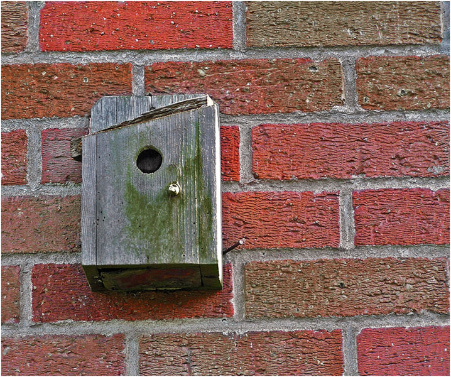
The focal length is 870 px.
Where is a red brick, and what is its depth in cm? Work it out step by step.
Location: (243, 352)
Edge pixels: (139, 354), (341, 352)
Size in pixels = √((341 - 139)² + (354 - 352)²) = 202 px
Actual size ≈ 20.5 cm
Depth = focal length · actual size / size in pixels = 870 · 20.5 / 202 = 88.3 cm
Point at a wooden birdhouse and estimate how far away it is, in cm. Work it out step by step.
Location: (152, 193)
Edge pixels: (150, 288), (156, 95)
Size in pixels = √((156 - 150)² + (288 - 95)²) = 193 px
Actual size ≈ 18.1 cm
Depth = focal length · actual size / size in pixels = 870 · 18.1 / 193 = 81.6 cm
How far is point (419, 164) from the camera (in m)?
0.91
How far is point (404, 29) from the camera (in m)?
0.93
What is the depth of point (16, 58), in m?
0.93
